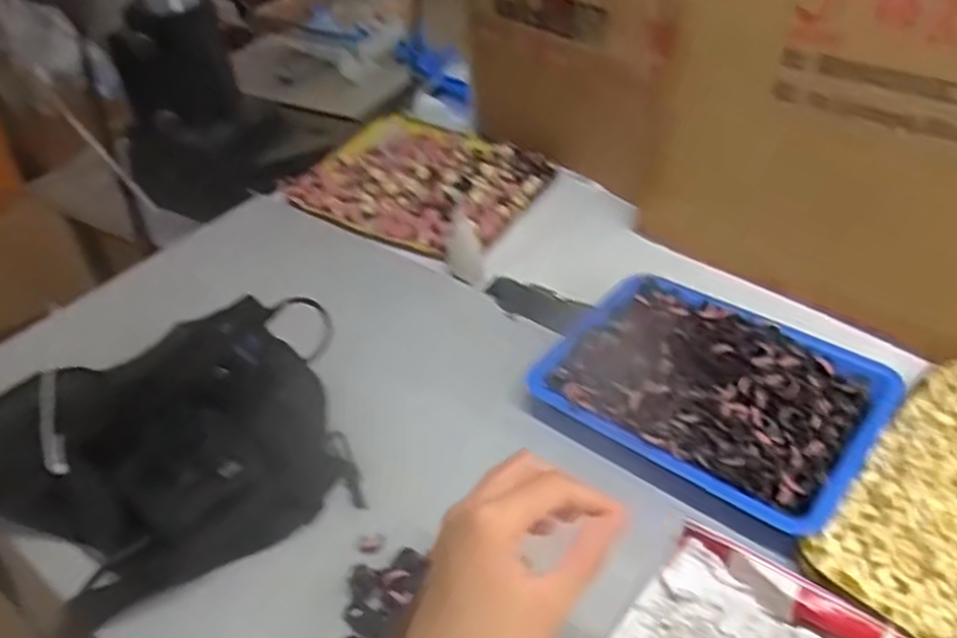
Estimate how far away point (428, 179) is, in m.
0.815
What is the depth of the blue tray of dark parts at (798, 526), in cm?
55.0
